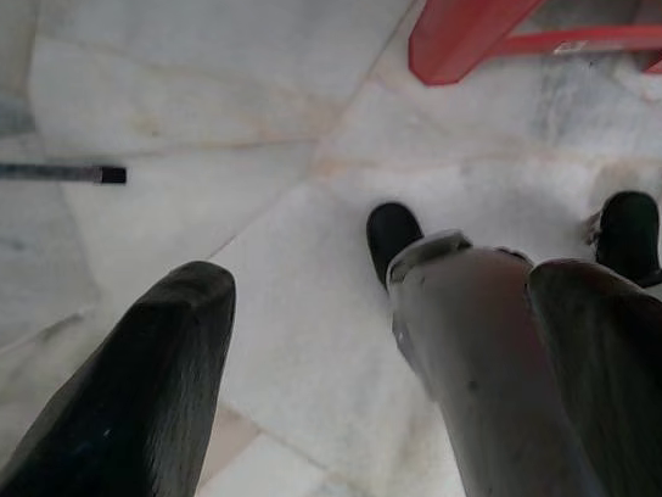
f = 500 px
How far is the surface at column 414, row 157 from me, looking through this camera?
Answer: I'd say 61.1 centimeters.
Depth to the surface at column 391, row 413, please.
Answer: The camera is 64.5 centimeters from the surface at column 391, row 413.
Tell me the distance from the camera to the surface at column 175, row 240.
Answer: Around 63.4 centimeters.
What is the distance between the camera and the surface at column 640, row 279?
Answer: About 57.2 centimeters from the camera.
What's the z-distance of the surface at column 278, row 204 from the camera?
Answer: The depth is 62.4 centimeters.
